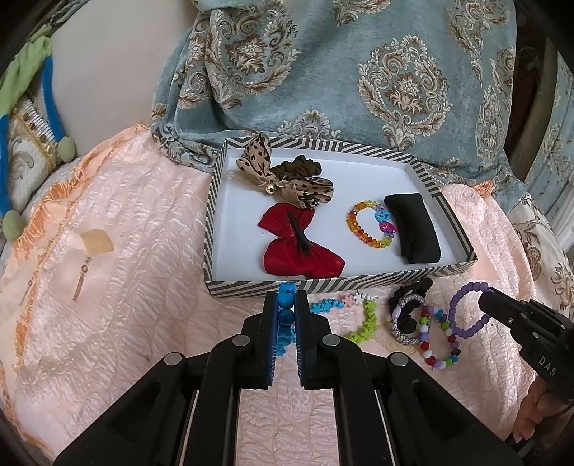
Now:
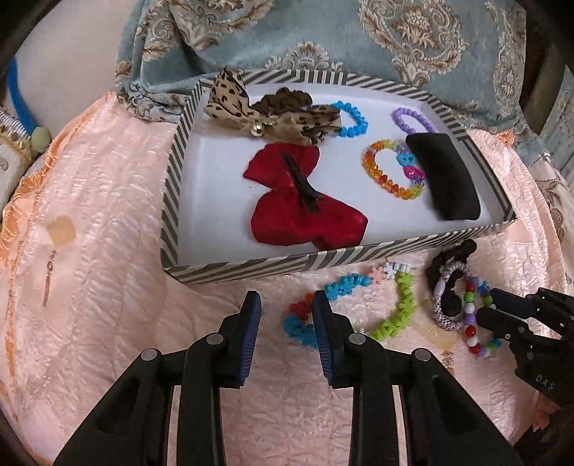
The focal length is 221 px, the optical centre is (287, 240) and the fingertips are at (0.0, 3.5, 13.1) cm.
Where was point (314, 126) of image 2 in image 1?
[312, 194]
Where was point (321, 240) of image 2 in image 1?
[310, 274]
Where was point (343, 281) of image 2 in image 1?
[324, 302]
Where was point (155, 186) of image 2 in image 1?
[191, 223]
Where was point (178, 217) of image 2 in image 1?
[212, 250]
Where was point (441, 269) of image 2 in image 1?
[399, 299]
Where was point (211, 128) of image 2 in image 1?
[235, 177]
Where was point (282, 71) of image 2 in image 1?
[292, 137]
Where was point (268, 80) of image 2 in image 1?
[280, 144]
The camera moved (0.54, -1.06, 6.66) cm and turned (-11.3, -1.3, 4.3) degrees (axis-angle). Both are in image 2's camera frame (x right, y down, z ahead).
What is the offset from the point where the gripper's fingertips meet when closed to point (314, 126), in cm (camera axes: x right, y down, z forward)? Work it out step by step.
Match in image 1: (312, 194)
Lens distortion: too large to triangulate
Depth by eye ≈ 17.0 cm
Right of the camera ≈ 2.4 cm
Down from the camera ≈ -9.8 cm
From the fingertips = (right, down, depth) − fingertips = (2.4, -9.8, 17.0) − (0.0, 3.5, 13.1) = (2.4, -13.3, 3.9) cm
Between the fingers? no
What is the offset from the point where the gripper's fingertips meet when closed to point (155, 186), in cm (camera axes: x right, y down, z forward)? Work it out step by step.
Match in image 1: (191, 223)
Lens distortion: too large to triangulate
Depth by eye ≈ 15.3 cm
Right of the camera ≈ -10.7 cm
Down from the camera ≈ -4.5 cm
From the fingertips = (right, down, depth) − fingertips = (-10.7, -4.5, 15.3) − (0.0, 3.5, 13.1) = (-10.7, -8.0, 2.2) cm
Between the fingers? no
